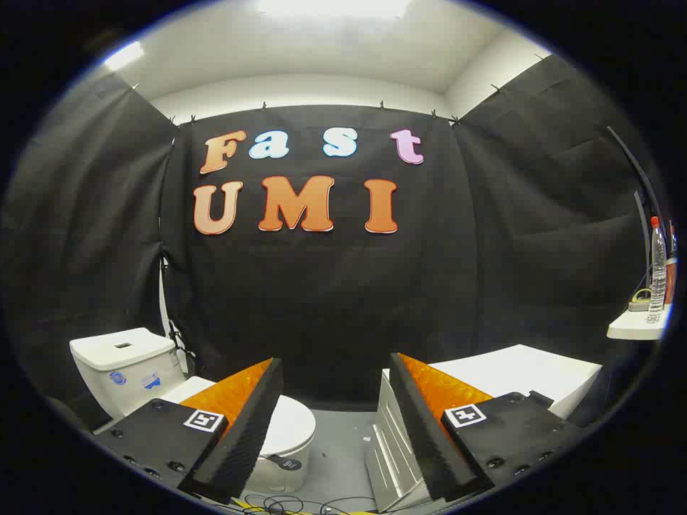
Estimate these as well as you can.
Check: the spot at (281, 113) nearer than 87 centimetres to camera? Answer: nope
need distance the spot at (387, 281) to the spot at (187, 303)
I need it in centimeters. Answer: 125.4 centimetres
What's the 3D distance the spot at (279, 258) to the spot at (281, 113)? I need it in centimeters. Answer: 107.3 centimetres
